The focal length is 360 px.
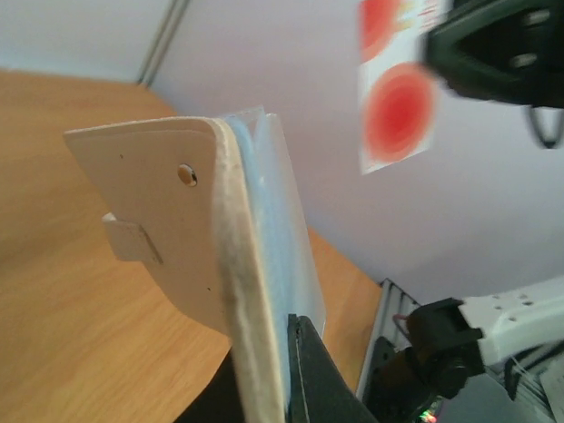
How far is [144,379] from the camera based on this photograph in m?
0.310

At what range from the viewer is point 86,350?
0.300 metres

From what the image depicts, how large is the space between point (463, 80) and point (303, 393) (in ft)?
0.639

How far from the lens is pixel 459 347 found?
1.265ft

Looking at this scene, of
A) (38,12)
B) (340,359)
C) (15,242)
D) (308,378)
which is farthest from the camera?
(38,12)

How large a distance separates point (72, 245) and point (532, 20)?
16.68 inches

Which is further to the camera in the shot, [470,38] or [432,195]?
[432,195]

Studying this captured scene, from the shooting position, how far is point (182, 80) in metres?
0.811

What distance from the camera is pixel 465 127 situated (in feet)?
2.067

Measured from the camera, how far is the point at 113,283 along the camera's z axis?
366 millimetres

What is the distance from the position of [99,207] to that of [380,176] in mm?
504

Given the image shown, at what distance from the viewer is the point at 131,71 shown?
80.2 cm

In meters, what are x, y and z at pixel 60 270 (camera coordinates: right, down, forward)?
(-0.217, 0.058, 0.342)

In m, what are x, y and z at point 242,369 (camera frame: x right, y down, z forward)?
(-0.007, 0.029, 0.066)

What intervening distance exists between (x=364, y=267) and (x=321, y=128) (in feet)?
1.000

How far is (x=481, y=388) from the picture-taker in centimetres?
62.6

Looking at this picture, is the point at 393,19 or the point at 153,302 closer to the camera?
the point at 393,19

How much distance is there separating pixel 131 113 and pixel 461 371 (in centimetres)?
67.2

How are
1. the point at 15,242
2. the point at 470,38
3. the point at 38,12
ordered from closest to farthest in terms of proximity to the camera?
the point at 470,38 → the point at 15,242 → the point at 38,12

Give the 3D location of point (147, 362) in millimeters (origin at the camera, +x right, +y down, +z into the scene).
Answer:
(-124, 139, 323)

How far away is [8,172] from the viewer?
39.6 cm

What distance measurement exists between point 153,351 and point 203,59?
2.133 feet

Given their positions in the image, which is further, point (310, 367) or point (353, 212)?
point (353, 212)
